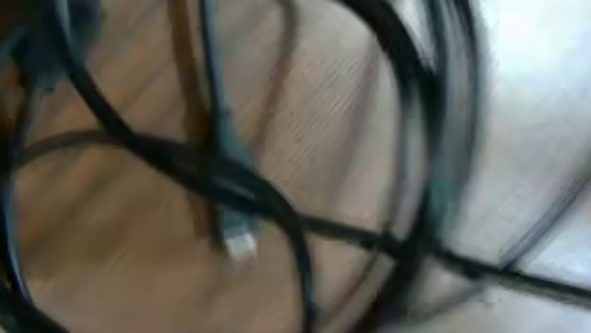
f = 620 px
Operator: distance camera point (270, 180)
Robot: approx. 175 millimeters
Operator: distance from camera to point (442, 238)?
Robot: approx. 214 millimeters
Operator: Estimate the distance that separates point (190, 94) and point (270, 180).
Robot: approx. 35 millimeters
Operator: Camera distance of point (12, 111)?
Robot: approx. 137 millimeters
